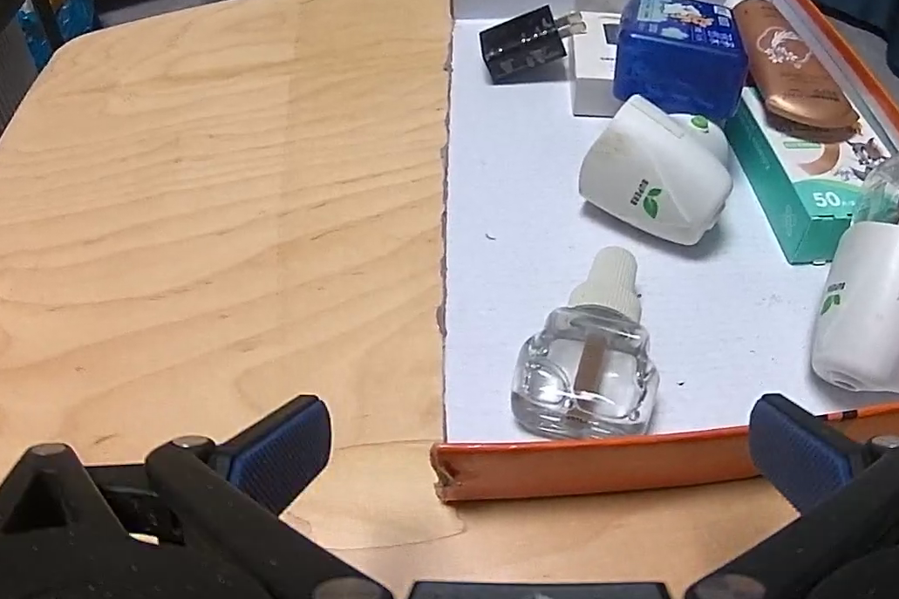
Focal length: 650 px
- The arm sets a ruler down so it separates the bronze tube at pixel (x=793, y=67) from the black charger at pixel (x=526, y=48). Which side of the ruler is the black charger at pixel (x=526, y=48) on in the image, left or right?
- left
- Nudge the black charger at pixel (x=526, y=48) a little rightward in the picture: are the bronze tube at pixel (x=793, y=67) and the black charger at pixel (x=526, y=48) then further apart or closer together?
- closer together
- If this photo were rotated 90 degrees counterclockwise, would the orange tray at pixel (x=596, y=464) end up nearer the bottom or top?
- top
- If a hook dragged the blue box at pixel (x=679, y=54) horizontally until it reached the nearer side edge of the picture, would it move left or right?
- right
